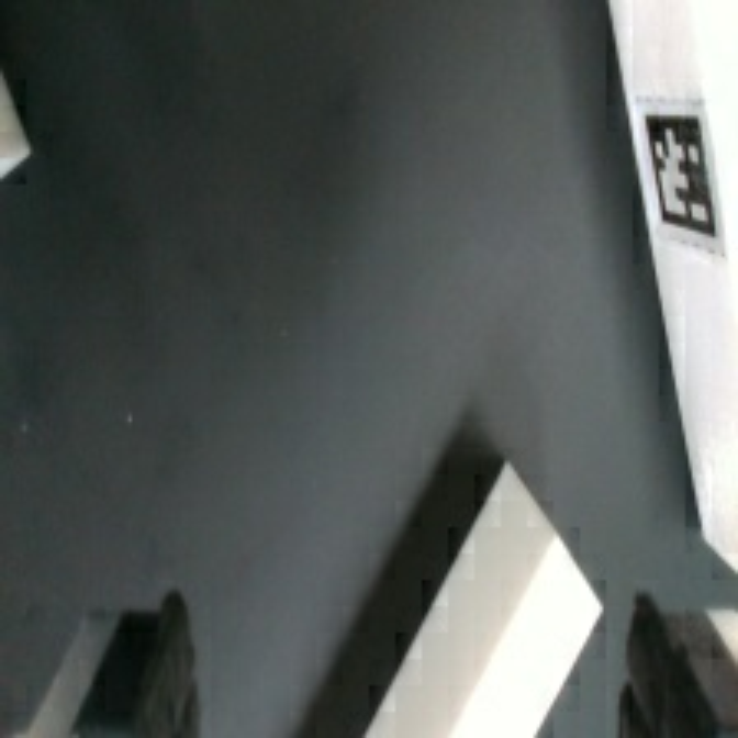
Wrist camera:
depth of pixel x=683, y=373 ... 16.6 cm
pixel x=706, y=403 depth value ... 15.9 cm
3D dist pixel x=485, y=456 to pixel x=706, y=403 ... 6.7 cm
